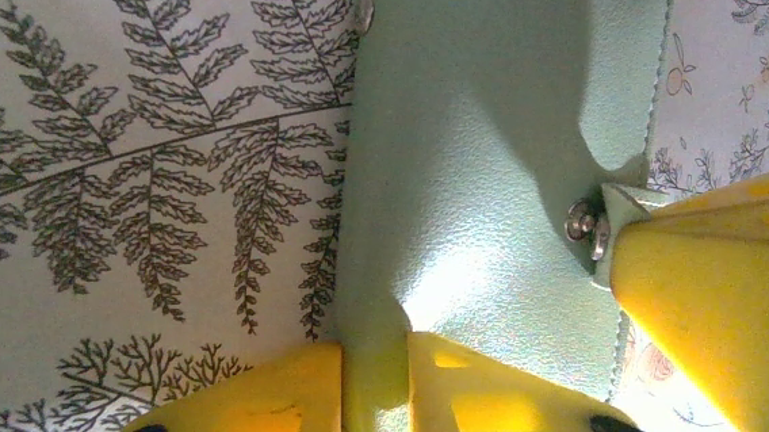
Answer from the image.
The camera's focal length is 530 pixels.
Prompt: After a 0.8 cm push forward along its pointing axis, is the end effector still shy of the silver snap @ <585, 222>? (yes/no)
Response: Yes.

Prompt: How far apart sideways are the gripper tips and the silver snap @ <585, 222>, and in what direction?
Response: Just about 4 cm right.

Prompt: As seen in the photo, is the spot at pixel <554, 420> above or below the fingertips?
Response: The spot at pixel <554, 420> appears below the fingertips in the photo.

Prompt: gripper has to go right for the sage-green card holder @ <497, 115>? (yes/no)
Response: Yes.

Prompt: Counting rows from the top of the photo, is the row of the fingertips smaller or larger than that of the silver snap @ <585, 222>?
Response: The row number is larger for the fingertips.

